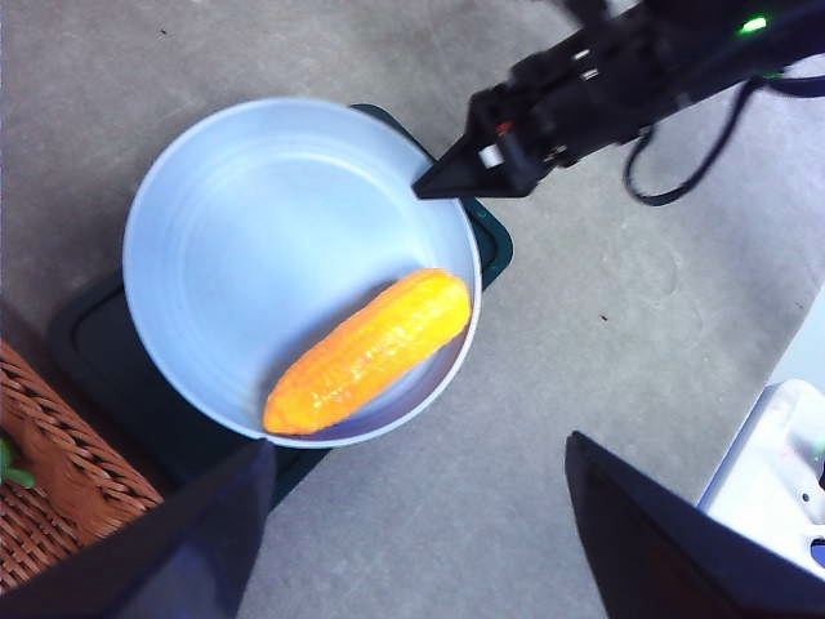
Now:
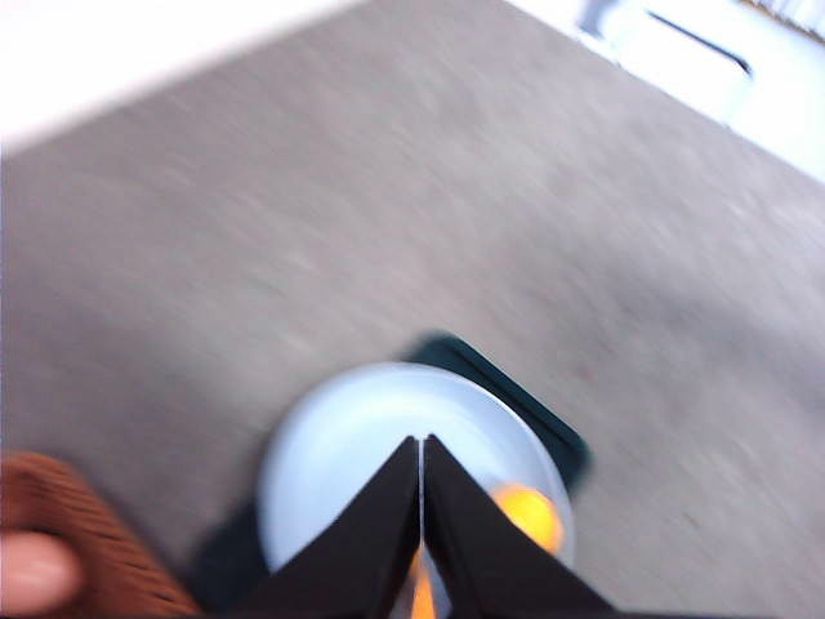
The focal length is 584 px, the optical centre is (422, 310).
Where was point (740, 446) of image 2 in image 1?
[668, 251]
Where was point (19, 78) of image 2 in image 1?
out of view
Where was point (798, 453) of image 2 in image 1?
[724, 262]
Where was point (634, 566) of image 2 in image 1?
[540, 357]
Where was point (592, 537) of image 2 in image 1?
[502, 327]
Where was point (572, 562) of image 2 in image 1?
[478, 349]
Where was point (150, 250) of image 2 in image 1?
out of view
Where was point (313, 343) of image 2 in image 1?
[207, 95]
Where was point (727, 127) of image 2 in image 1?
out of view
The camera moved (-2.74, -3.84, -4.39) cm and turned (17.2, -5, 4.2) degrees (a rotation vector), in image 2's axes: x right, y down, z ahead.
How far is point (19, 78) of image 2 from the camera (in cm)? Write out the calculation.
Match in image 1: out of view, so can't triangulate
Estimated depth ~ 53.9 cm
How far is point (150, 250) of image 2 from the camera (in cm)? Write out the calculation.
Match in image 1: out of view, so can't triangulate
Estimated depth ~ 52.1 cm
